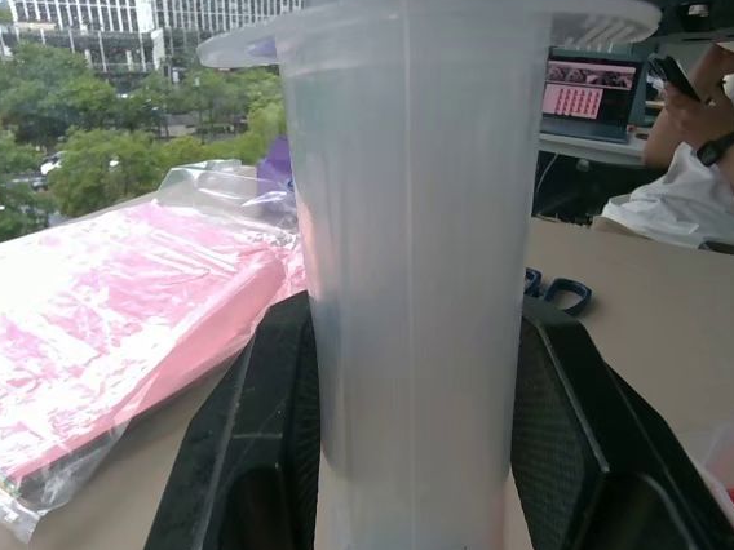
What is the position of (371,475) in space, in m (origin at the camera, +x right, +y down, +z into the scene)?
(0.001, 0.033, 0.084)

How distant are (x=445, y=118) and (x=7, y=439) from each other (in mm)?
273

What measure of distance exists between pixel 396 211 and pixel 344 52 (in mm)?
21

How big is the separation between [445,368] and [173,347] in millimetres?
260

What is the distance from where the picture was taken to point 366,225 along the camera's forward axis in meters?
0.069

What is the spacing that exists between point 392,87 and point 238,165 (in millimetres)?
473

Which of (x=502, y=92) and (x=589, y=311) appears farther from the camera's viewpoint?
(x=589, y=311)

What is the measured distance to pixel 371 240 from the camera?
70mm

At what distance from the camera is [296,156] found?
0.244 ft

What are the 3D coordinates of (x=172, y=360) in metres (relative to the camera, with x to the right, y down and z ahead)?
(-0.113, 0.050, 0.294)

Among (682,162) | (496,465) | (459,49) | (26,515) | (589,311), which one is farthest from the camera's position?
(682,162)

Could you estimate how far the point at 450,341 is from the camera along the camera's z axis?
0.073 meters

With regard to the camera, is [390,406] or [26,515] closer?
[390,406]

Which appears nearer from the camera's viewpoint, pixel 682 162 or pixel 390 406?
pixel 390 406

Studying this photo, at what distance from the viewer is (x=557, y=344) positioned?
7.2cm

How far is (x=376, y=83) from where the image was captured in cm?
6.3

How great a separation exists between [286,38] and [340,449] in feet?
0.209

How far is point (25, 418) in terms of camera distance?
25.1cm

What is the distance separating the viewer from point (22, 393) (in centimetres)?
26.6

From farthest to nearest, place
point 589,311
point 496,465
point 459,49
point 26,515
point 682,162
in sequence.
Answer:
point 682,162 → point 589,311 → point 26,515 → point 496,465 → point 459,49

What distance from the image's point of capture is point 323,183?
0.233ft

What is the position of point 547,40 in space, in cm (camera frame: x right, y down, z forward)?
(2.3, -3.1, 6.6)

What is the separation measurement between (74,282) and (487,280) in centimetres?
38.4
